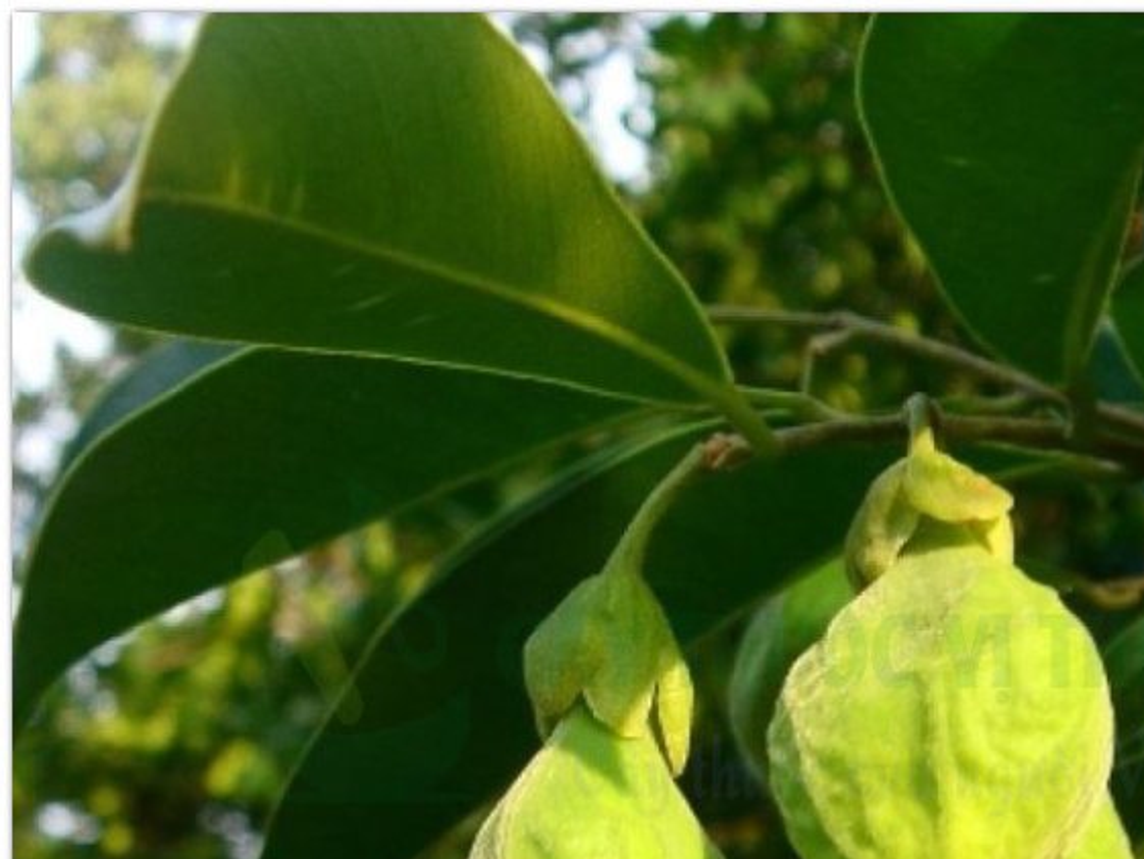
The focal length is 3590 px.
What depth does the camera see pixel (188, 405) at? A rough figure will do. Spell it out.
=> two hundred ninety-six millimetres
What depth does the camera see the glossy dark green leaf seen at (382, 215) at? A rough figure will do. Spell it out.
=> two hundred forty-nine millimetres
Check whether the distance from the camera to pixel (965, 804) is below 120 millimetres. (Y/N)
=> N
